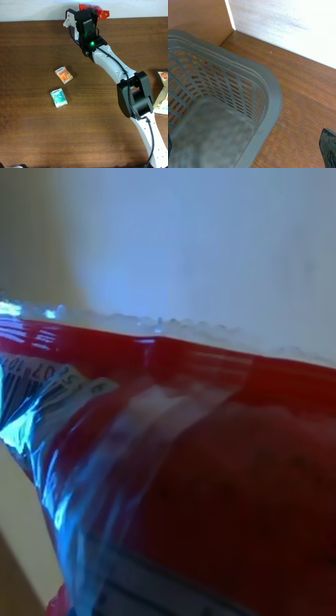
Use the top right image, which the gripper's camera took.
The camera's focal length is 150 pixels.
The distance separating the grey slatted basket at [269, 93] from the fingertips is 12 cm.
